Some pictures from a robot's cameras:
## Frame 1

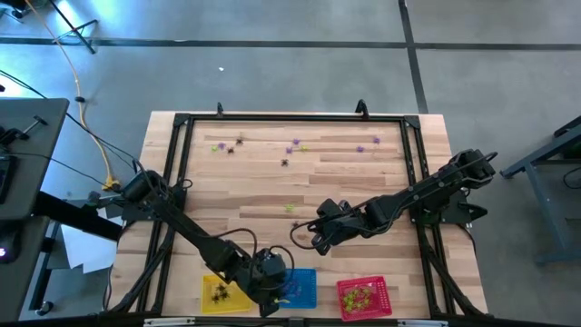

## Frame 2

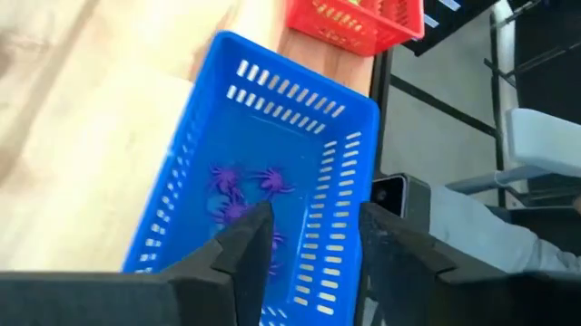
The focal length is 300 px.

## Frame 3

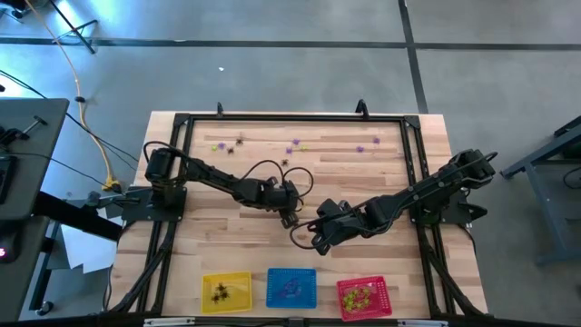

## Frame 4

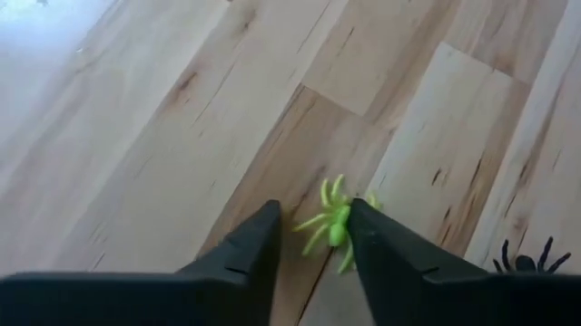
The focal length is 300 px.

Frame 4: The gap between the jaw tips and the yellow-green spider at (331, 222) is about 2.1 centimetres.
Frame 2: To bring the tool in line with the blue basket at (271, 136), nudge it left.
